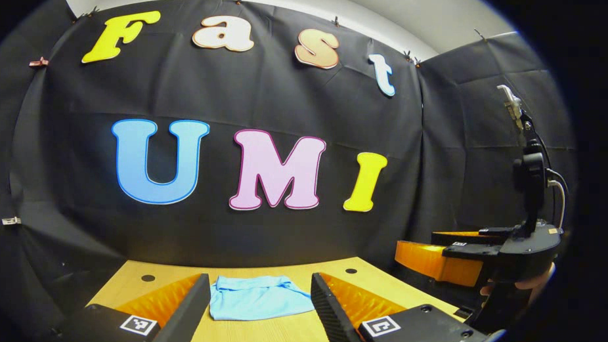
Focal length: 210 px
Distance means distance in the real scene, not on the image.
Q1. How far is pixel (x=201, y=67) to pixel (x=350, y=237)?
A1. 102.1 cm.

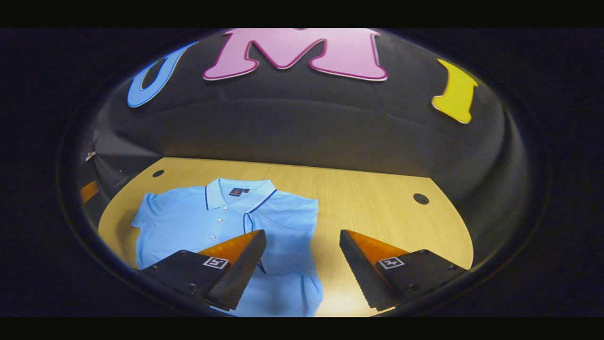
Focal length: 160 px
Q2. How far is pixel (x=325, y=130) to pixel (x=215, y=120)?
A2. 28.4 cm.

